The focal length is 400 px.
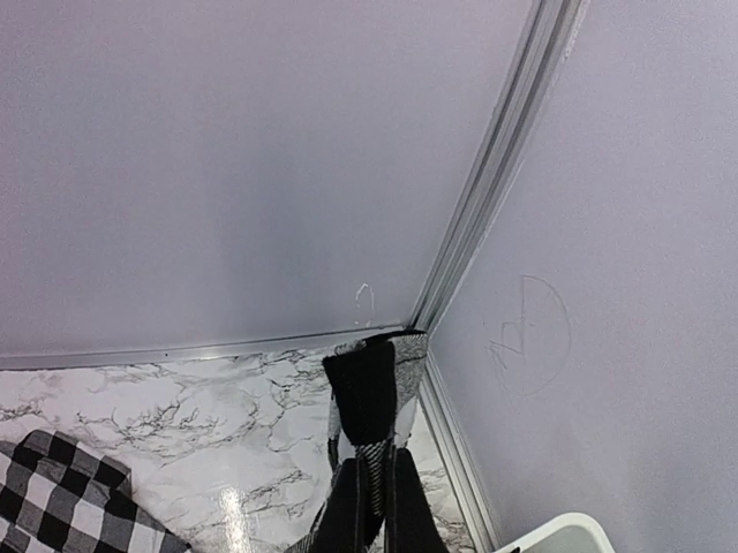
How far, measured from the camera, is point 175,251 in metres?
0.40

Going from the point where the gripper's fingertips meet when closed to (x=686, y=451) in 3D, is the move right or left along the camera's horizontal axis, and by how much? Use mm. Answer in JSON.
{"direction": "right", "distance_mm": 251}

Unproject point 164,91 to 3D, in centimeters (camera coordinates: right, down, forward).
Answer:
(-16.2, -15.1, 27.9)

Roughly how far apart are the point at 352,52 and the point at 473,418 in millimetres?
467

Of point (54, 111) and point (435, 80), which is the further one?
point (435, 80)

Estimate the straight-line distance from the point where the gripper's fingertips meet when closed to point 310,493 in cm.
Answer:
38.3

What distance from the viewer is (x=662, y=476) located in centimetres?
22.9

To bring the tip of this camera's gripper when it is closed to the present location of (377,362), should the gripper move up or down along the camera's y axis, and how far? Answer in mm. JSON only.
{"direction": "up", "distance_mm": 28}

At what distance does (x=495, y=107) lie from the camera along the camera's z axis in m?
0.37

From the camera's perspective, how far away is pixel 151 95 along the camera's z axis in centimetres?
27.7

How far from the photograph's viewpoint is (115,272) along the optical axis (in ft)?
1.30

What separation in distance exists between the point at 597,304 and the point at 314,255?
1.020 ft

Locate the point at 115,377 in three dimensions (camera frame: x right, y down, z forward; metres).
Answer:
(-0.332, 0.142, 0.460)

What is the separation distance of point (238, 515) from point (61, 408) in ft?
0.92

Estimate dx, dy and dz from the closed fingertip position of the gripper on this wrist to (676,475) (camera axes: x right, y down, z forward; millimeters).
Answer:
(250, 108, 123)

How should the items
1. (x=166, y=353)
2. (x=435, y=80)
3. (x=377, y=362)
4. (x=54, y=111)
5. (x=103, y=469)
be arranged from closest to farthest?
(x=377, y=362) < (x=54, y=111) < (x=435, y=80) < (x=103, y=469) < (x=166, y=353)

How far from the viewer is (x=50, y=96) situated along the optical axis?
24.2 cm

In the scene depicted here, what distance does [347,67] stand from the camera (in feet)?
1.02

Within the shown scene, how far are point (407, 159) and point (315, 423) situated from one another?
0.34 meters

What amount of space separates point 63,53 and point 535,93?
1.404 feet

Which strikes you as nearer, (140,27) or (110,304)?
(140,27)

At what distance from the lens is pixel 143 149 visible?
0.31 meters

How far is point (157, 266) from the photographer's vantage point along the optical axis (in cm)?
40.8

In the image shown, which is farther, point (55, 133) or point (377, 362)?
point (55, 133)

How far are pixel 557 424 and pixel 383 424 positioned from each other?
1.136ft

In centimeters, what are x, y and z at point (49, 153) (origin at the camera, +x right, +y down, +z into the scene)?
(-28.4, -11.0, 27.5)

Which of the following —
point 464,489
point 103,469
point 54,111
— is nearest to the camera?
point 54,111
